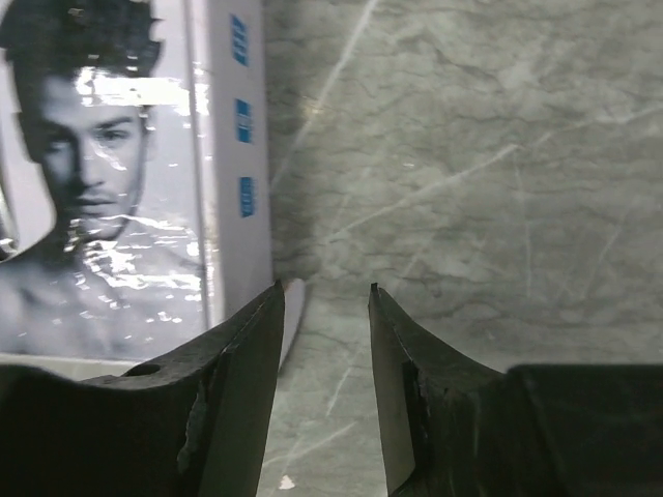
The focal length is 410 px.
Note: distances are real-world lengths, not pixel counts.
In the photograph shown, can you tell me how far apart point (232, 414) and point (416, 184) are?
0.13 m

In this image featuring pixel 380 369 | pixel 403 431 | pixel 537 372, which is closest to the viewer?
pixel 537 372

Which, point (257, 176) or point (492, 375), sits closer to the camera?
point (492, 375)

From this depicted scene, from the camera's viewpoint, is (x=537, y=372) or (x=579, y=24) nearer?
(x=537, y=372)

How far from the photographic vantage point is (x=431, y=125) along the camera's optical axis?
0.18 metres

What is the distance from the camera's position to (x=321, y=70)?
7.11 inches

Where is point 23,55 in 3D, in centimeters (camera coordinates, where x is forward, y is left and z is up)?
(13.4, 10.5, 6.4)

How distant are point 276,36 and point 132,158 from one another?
0.291ft

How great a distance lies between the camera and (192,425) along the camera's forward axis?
0.201ft

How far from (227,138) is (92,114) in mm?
44

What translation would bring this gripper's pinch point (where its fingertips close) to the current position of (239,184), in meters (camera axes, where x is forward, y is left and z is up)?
(0.005, 0.032, 0.042)

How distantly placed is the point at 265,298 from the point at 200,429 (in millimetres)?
66

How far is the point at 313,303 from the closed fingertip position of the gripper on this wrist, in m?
0.05

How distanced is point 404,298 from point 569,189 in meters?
0.09

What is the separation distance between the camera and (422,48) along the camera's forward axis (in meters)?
0.17

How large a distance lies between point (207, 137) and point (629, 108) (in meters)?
0.17

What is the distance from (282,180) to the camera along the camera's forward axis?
0.19 m

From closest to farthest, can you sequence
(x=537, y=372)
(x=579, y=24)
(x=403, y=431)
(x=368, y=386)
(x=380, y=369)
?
(x=537, y=372) → (x=403, y=431) → (x=380, y=369) → (x=579, y=24) → (x=368, y=386)

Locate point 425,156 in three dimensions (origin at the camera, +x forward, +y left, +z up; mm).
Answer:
(181, -38, 40)

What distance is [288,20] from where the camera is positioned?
0.18 m

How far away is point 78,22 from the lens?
13.0 cm

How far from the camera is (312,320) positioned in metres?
0.20

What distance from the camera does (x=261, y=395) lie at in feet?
0.36

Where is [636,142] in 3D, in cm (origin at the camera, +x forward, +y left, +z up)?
(16.8, -12.4, 4.3)

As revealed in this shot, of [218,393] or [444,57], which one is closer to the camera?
[218,393]

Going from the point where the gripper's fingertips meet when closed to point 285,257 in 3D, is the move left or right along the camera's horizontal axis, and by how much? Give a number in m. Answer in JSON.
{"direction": "left", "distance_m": 0.021}

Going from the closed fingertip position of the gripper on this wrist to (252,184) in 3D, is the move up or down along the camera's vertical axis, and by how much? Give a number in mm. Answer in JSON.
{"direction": "up", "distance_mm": 44}
